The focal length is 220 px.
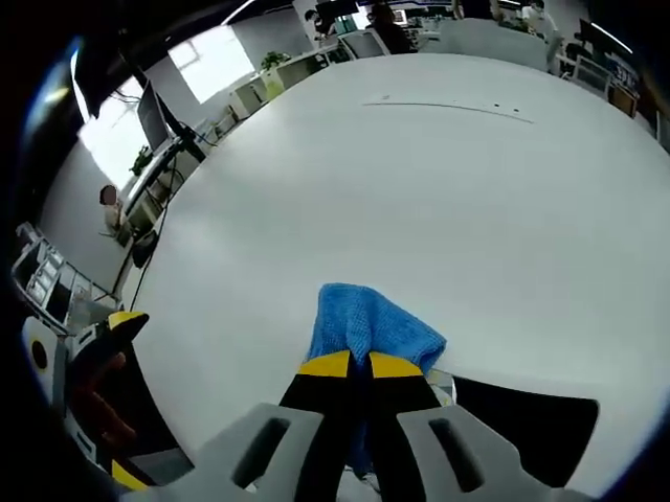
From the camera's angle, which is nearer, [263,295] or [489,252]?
[489,252]

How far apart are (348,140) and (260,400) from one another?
316 millimetres

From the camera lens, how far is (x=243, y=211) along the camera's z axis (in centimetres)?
26.4

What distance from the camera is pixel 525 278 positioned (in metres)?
0.124

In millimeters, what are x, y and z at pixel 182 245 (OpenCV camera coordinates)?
(-268, -16, 287)

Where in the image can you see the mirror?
[523, 424]

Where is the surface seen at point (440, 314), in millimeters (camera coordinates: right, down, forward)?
(63, 40, 135)

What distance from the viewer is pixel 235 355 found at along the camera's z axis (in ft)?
0.532

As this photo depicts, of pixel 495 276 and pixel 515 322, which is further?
pixel 495 276

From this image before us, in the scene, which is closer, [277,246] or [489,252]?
[489,252]

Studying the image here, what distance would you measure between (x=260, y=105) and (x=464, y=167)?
5.093 metres

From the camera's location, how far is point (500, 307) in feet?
0.400

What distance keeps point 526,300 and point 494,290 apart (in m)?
0.028

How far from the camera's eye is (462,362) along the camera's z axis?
11.3cm

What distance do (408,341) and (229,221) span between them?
0.263 metres

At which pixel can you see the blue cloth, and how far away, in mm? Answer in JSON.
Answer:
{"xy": [366, 326], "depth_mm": 115}

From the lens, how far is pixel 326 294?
13.6 centimetres

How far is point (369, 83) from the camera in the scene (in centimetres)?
42.1

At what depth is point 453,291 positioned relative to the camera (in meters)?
0.140
